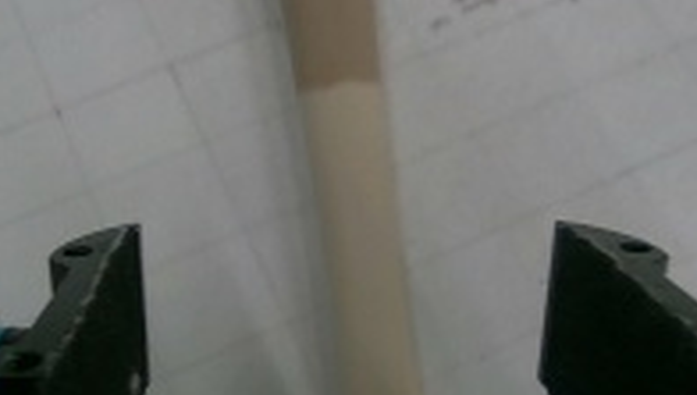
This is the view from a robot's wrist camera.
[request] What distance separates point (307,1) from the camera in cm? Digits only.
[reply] 15.7
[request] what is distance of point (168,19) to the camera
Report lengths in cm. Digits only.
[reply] 16.0
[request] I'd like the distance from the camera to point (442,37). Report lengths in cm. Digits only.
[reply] 16.3
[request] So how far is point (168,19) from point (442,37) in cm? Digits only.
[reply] 5.6
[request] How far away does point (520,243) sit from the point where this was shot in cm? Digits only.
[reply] 14.6
